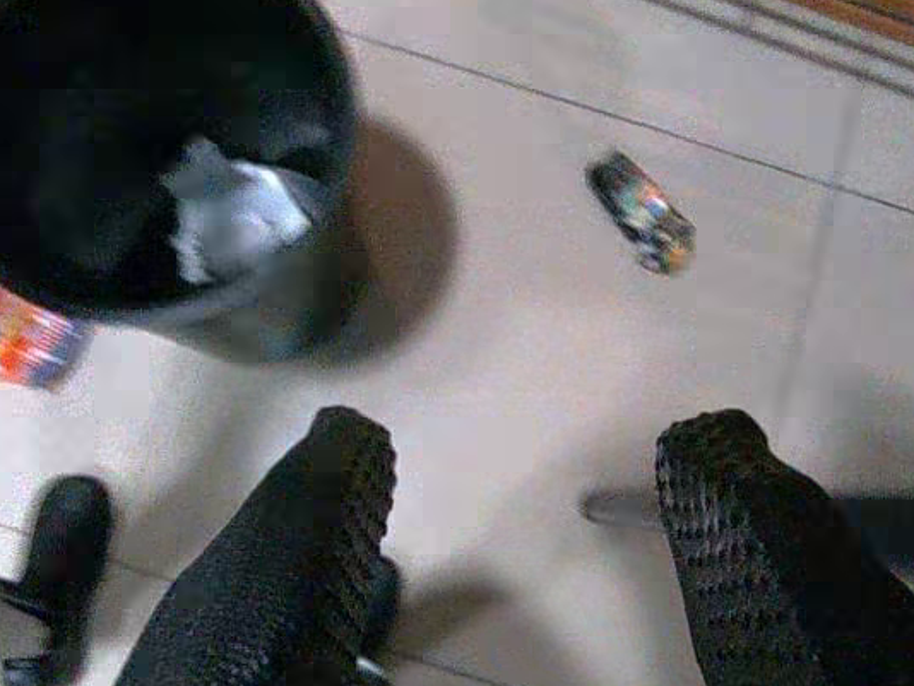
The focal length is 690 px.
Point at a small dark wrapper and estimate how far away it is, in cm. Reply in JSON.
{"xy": [642, 214], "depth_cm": 65.1}
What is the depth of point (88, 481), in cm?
60.2
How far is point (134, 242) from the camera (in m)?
0.59
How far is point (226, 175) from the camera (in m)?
0.62
